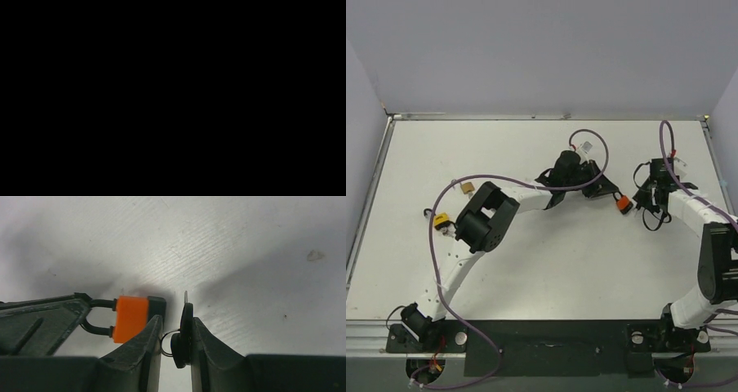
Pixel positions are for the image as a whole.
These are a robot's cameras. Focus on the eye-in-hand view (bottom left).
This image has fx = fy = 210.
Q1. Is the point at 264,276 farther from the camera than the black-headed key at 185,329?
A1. Yes

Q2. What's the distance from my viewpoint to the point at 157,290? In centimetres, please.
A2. The camera is 20.6 centimetres from the point at 157,290.

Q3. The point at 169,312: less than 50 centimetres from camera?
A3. Yes

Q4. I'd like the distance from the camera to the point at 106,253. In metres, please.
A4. About 0.214 metres from the camera.

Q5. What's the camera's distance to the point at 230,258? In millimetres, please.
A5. Roughly 177 millimetres.

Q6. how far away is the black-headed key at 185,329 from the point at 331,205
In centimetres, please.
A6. My estimate is 13.6 centimetres.

